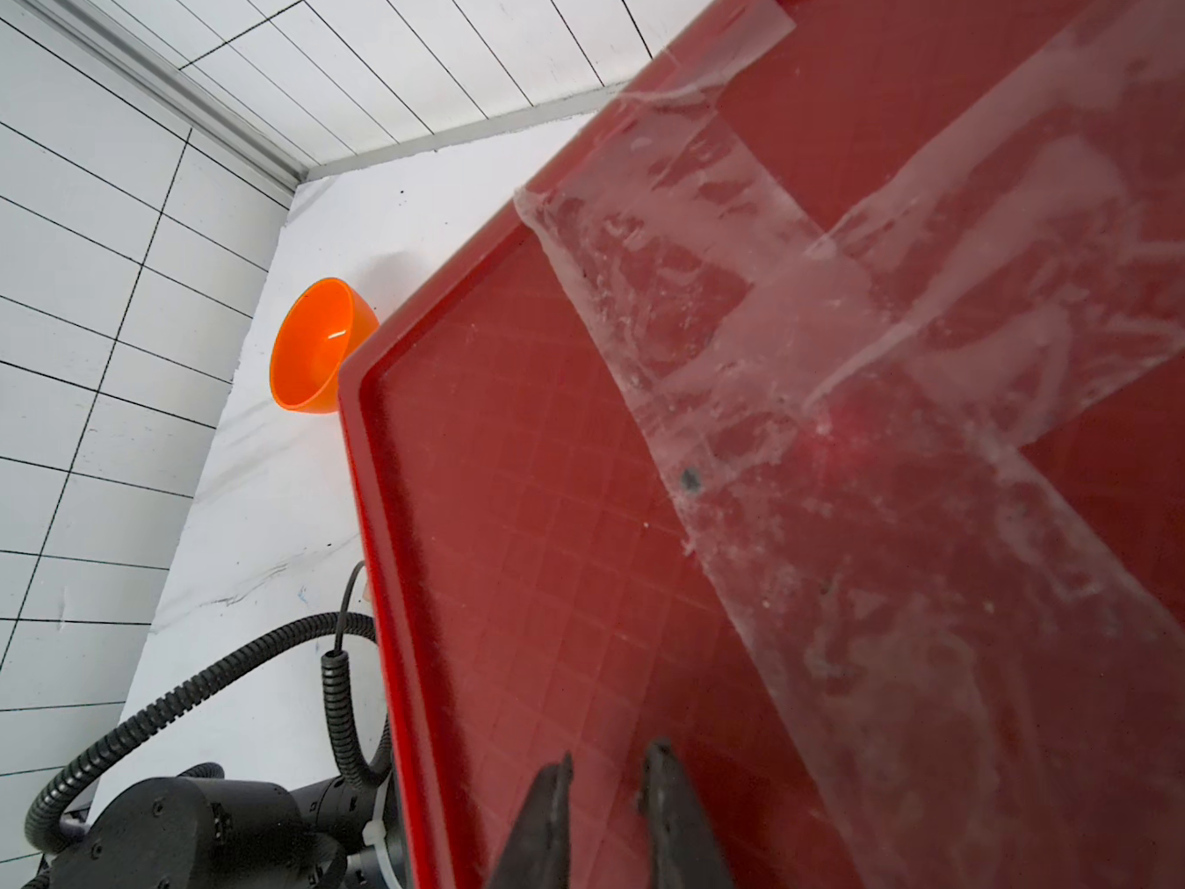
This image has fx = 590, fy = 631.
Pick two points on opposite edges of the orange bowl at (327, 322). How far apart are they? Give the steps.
Physical size ≈ 11.0 cm
Edges: (287, 409), (348, 286)
Size in pixels = sqrt((348 - 287)^2 + (409 - 286)^2) = 137 px
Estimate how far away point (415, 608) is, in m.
0.141
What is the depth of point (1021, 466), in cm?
8.7
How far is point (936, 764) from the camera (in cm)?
8.6
